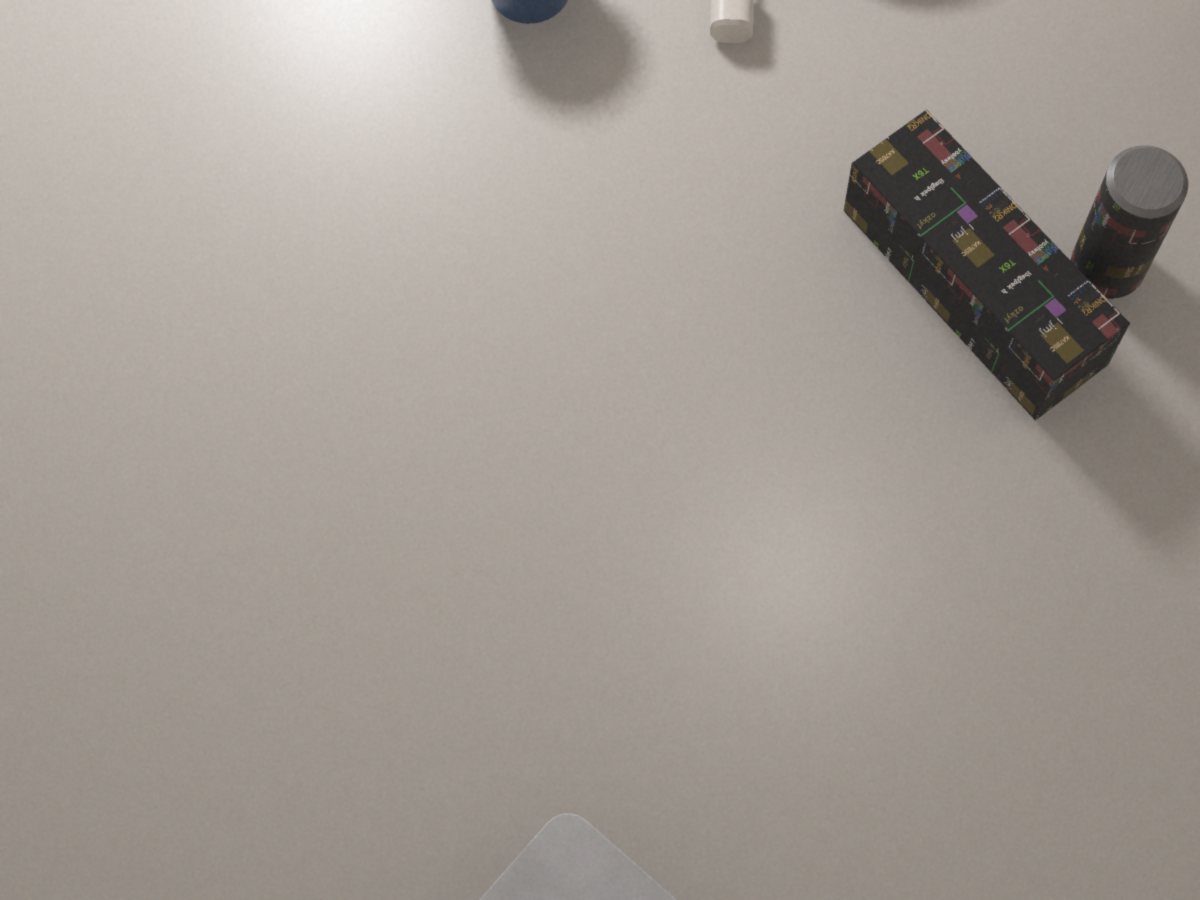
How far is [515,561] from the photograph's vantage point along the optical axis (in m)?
1.365

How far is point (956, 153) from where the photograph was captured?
4.523 feet

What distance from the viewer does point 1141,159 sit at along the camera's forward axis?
1305 mm

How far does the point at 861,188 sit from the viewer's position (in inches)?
54.84

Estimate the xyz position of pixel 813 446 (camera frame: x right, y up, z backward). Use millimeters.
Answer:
(148, 2, -1386)

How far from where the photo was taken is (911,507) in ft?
4.490

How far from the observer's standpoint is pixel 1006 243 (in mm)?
1353

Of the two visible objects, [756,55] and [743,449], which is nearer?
[743,449]

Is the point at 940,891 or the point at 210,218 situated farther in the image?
the point at 210,218

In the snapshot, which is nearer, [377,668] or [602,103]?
[377,668]

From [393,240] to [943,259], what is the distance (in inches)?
15.61

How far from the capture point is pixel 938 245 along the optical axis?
1.355m

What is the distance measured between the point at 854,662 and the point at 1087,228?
0.337 meters

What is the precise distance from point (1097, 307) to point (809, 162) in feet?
0.815

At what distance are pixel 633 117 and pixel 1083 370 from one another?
38.1cm

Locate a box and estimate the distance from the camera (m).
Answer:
(982,264), 1.349 m

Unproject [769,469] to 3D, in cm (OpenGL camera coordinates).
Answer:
(11.7, -1.3, -138.2)

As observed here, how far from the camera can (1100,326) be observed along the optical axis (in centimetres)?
133.0
